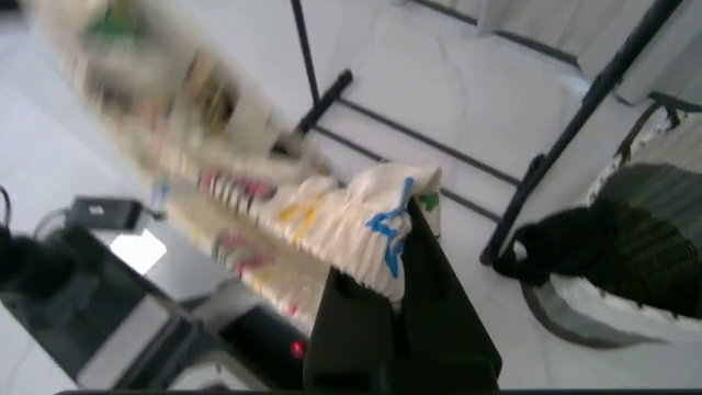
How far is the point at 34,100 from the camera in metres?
1.378

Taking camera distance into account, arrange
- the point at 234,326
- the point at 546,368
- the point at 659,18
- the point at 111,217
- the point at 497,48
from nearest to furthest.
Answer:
the point at 659,18 → the point at 234,326 → the point at 546,368 → the point at 111,217 → the point at 497,48

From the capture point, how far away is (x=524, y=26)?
127.7cm

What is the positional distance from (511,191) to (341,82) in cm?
67.7

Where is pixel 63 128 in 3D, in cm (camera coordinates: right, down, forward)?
(-105.1, -25.9, 130.7)

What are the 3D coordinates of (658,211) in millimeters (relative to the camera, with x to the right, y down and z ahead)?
(737, 29, 830)

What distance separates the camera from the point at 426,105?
4.064 feet

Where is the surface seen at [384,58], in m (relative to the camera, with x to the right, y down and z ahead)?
(0.142, -0.532, 1.352)

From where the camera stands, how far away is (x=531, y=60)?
4.213 feet

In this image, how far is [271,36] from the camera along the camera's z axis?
1.445 metres

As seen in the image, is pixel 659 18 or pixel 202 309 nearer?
pixel 659 18

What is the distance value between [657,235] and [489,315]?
1.472ft

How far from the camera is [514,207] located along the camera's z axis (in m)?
1.000

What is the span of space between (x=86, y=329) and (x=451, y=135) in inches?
41.71

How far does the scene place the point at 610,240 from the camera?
541mm

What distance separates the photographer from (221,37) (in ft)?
4.817

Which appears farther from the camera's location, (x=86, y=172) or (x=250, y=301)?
(x=86, y=172)

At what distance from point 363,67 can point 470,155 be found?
0.526 meters

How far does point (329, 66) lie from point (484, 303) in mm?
985

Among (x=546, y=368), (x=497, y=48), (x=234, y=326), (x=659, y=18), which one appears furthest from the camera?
(x=497, y=48)

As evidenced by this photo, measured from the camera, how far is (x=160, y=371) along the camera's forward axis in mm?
494

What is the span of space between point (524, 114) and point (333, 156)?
65.6 centimetres

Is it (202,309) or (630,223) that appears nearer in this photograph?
(202,309)
